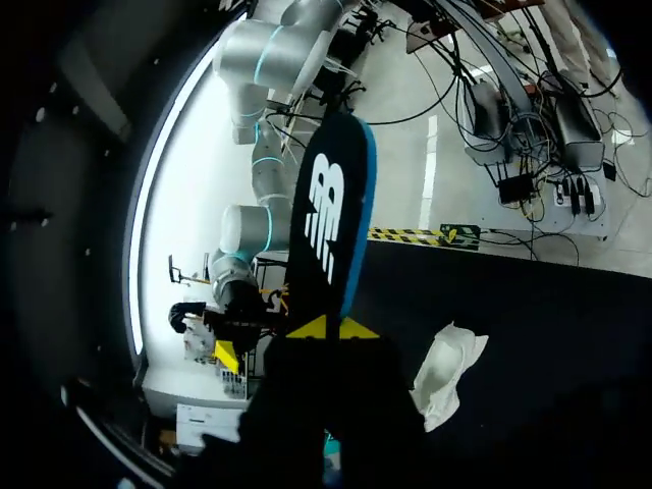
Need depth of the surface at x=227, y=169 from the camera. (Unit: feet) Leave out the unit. 9
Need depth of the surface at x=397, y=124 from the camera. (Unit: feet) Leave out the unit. 6
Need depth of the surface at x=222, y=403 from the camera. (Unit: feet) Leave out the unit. 8
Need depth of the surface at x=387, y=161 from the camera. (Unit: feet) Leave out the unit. 6
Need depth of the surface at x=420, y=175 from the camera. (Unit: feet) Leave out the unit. 5
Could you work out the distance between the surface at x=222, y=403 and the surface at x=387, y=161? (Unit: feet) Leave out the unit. 14
